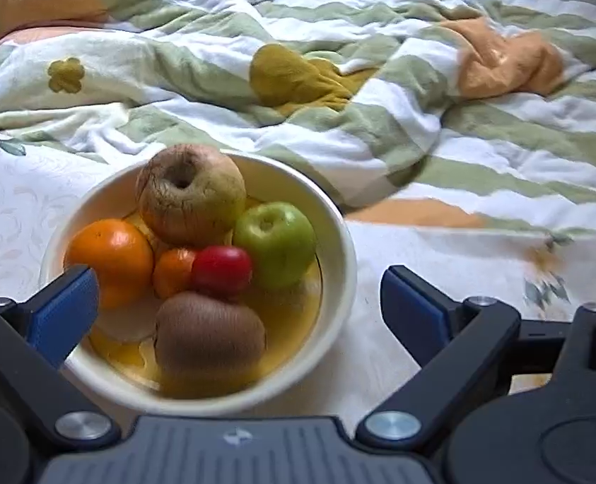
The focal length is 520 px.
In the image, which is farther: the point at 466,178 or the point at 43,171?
the point at 466,178

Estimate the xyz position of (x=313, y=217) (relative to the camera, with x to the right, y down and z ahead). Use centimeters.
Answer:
(1.1, -1.6, 35.9)

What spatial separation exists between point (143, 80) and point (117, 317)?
0.530 m

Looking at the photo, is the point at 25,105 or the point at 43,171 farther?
the point at 25,105

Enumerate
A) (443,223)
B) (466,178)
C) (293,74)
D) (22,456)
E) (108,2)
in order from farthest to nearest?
1. (108,2)
2. (293,74)
3. (466,178)
4. (443,223)
5. (22,456)

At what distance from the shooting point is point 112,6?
0.847 metres

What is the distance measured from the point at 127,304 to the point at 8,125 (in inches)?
22.21

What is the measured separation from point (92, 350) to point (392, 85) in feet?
1.767

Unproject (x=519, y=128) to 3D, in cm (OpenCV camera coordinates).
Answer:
(33.9, -15.8, 73.7)

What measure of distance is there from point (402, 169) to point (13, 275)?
47.9cm

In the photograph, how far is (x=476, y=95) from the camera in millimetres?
763

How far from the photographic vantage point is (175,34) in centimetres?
82.2

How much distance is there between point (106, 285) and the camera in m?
0.303

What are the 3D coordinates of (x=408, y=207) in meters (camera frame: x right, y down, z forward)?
(0.128, -0.037, 0.600)

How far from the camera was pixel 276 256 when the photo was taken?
31.3 centimetres

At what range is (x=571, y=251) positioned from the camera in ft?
1.198

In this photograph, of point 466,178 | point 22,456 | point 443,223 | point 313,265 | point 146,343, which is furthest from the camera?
point 466,178

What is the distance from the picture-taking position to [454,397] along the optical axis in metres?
0.070

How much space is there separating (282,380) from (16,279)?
0.211 meters

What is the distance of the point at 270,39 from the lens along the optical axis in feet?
2.530

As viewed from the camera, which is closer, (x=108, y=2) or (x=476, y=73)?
(x=476, y=73)

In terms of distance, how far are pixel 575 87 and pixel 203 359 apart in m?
0.777

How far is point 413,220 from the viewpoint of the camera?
0.575 metres
